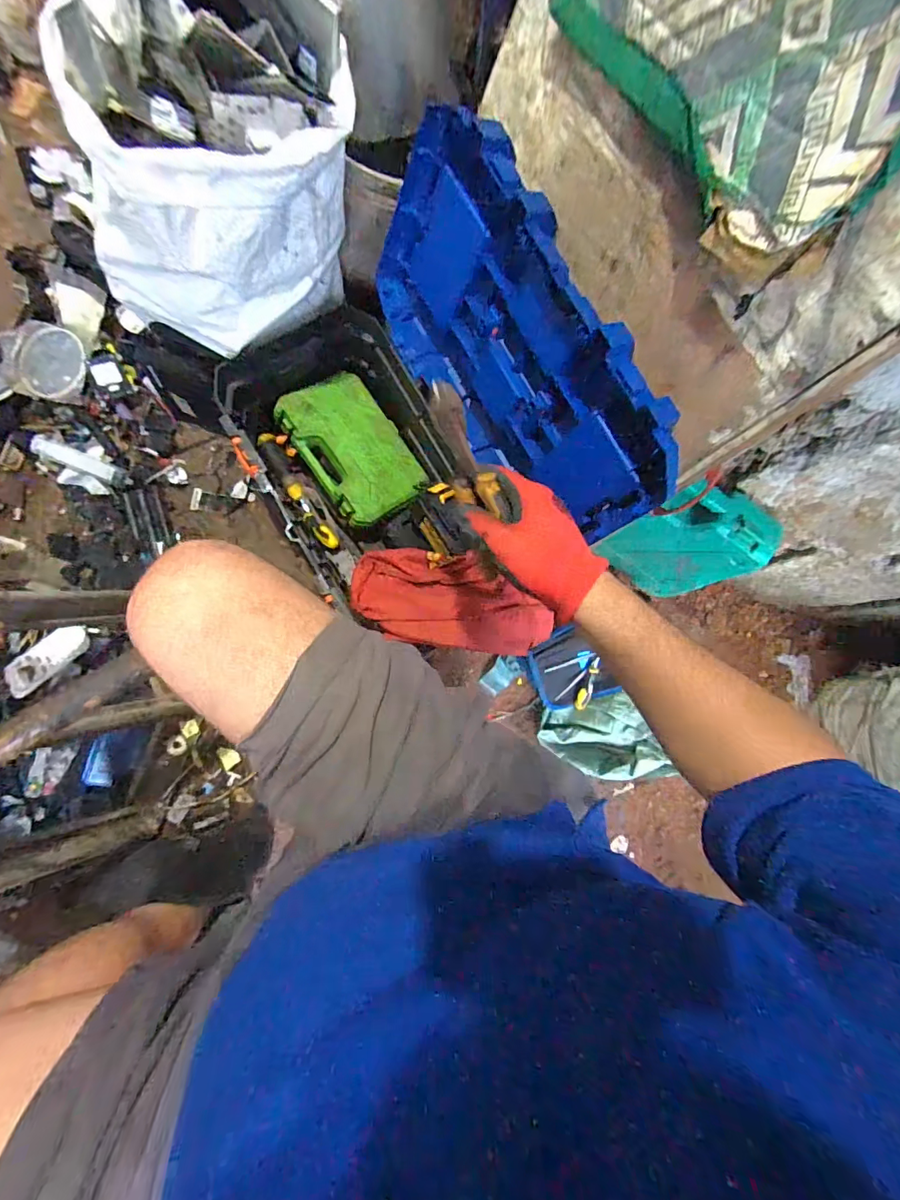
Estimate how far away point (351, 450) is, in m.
0.73
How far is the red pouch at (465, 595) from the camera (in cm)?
66.6
